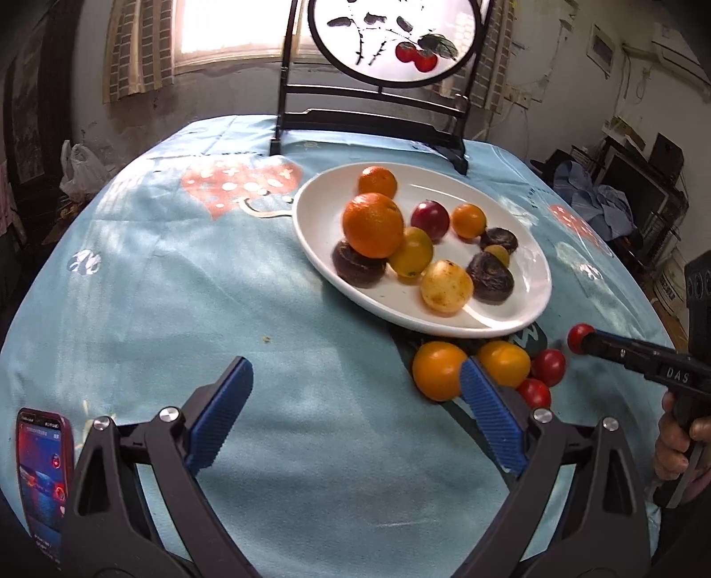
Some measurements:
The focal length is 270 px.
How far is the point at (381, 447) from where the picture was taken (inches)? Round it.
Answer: 5 in
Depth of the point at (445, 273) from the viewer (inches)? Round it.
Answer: 7 in
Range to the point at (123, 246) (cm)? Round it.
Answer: 19 cm
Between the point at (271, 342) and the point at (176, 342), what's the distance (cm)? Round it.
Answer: 7 cm
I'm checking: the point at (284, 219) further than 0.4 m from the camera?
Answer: no
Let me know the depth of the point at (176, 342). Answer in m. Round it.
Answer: 0.15 m
